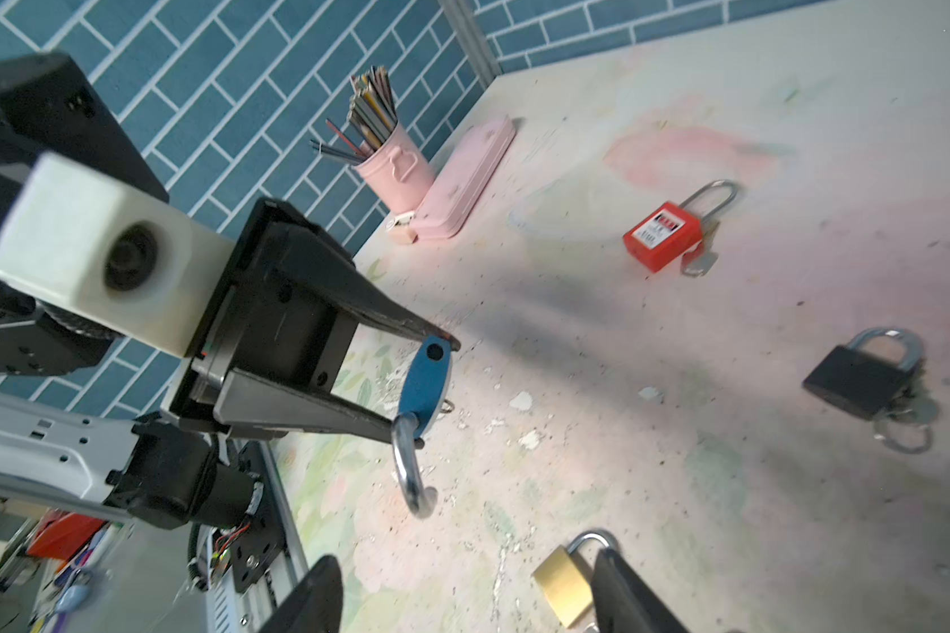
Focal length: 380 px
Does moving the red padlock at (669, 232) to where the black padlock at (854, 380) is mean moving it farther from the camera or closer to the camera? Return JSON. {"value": "closer"}
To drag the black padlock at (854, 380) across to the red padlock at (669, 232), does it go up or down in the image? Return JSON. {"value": "up"}
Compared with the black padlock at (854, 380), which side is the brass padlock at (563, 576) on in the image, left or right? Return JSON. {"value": "left"}
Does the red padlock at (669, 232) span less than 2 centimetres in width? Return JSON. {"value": false}
